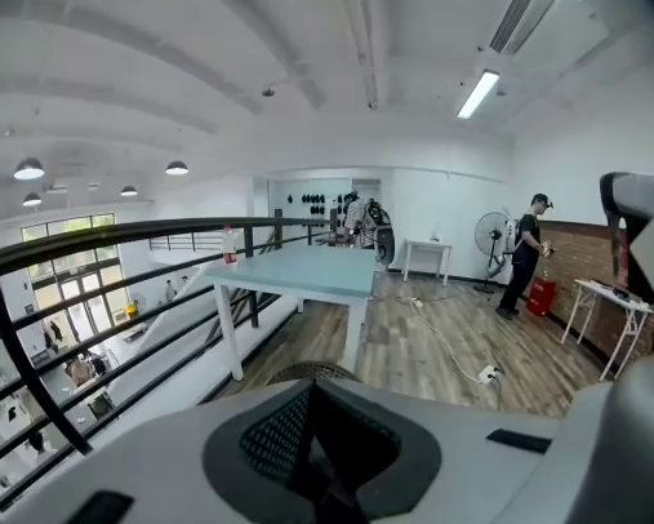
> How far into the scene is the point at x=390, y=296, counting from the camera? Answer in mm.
2798 millimeters
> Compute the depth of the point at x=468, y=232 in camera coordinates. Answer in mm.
3631 millimeters
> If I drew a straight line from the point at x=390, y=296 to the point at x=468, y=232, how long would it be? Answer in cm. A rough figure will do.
245 centimeters
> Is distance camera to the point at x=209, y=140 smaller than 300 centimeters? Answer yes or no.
no
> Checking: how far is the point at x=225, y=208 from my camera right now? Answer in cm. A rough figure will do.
484 centimeters
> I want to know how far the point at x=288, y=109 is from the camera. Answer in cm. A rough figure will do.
382 centimeters
